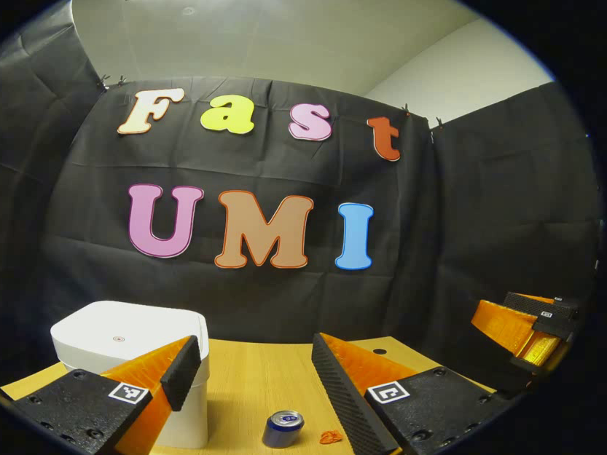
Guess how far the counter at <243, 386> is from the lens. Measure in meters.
0.431 m.
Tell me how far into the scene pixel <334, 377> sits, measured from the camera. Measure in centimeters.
9.7 cm.
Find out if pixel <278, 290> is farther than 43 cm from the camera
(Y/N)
Y.
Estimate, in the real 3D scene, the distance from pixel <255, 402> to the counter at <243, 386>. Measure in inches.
3.0 in.
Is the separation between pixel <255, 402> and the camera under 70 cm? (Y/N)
Y.
